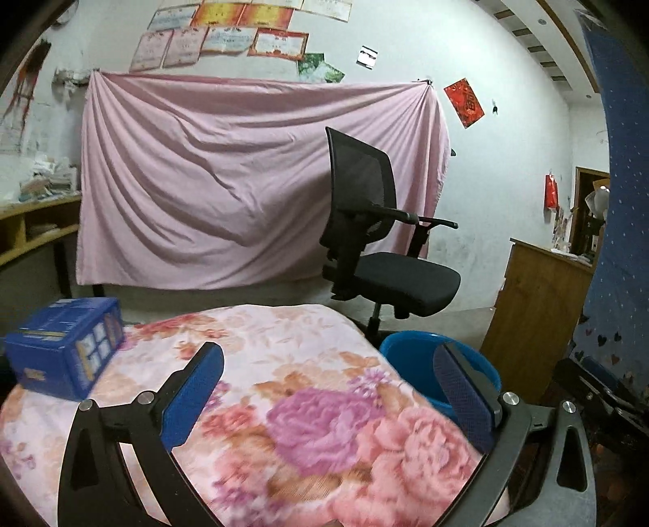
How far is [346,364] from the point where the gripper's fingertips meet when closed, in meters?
0.232

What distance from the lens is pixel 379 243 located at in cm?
134.6

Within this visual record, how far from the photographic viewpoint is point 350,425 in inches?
8.93

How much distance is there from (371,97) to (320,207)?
67.8 cm

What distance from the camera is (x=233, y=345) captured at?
0.357 meters

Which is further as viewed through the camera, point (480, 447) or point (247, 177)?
point (247, 177)

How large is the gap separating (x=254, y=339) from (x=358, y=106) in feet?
3.977

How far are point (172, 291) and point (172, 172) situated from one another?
590 mm

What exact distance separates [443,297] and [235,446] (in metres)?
0.713

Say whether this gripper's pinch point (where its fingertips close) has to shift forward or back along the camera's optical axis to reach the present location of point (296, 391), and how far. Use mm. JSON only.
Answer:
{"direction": "forward", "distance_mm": 144}

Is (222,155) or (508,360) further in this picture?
(222,155)

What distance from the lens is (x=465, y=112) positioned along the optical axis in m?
1.274

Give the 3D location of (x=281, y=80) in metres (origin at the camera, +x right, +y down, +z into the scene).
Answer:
(-0.204, -0.885, 0.878)

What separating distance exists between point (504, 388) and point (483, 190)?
1.431 meters

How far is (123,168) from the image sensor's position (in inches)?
29.94

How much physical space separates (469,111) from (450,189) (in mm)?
660

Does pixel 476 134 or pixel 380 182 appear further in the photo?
pixel 476 134

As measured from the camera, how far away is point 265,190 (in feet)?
3.448

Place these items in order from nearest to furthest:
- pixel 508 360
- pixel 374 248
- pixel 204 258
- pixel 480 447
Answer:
pixel 480 447, pixel 508 360, pixel 204 258, pixel 374 248

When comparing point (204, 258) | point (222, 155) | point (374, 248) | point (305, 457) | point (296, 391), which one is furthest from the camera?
point (374, 248)

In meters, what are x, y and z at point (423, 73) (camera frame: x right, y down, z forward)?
(0.616, -1.268, 1.101)

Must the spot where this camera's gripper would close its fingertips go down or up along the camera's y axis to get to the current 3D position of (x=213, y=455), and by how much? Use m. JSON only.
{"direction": "down", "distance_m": 0.127}

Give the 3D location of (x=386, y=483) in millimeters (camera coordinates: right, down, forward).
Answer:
(53, 182, 154)

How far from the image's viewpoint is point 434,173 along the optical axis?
1185 mm

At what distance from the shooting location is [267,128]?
975 mm

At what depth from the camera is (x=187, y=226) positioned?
3.218 ft

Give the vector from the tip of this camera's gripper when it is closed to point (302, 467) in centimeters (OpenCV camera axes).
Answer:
(-2.0, 13.3, 3.7)
